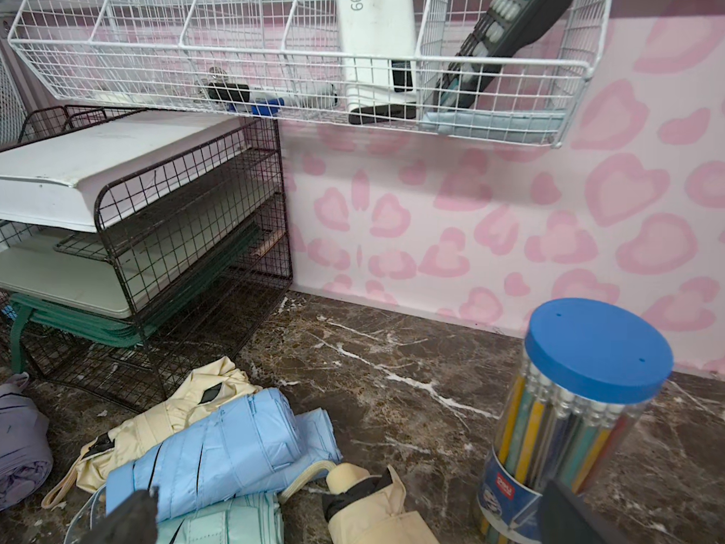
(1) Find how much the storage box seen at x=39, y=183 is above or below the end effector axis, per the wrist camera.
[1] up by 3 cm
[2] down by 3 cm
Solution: 1
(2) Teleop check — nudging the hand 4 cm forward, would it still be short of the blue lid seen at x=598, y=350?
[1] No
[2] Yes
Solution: 2
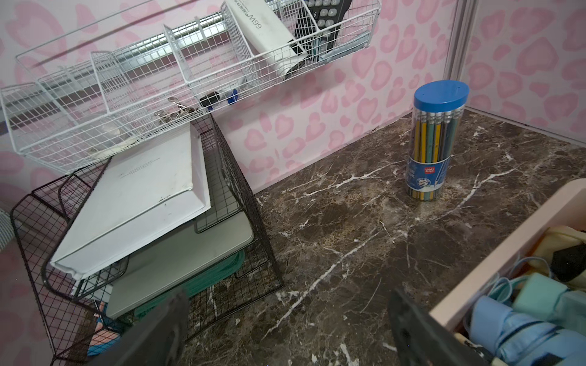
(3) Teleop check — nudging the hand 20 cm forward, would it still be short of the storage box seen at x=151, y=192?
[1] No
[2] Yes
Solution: 1
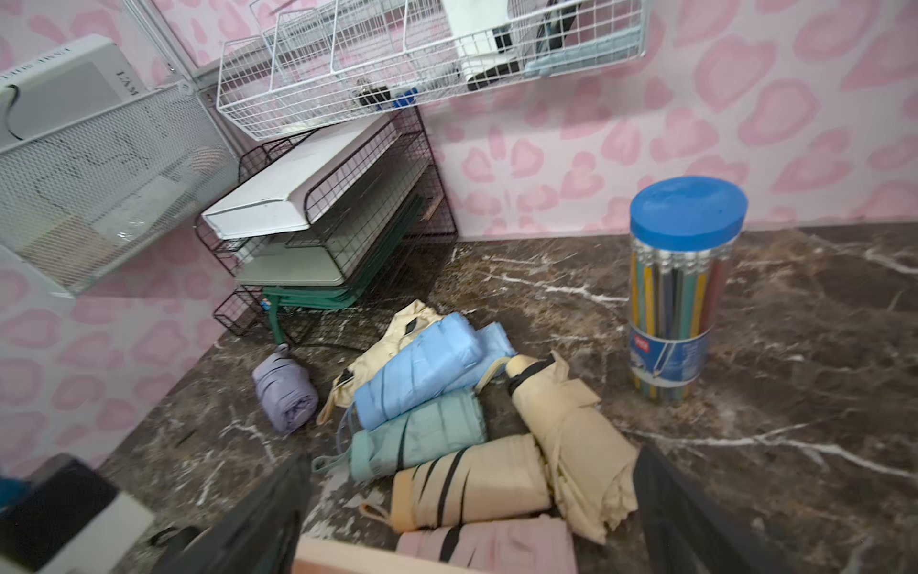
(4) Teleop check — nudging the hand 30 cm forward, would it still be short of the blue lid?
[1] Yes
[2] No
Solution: 2
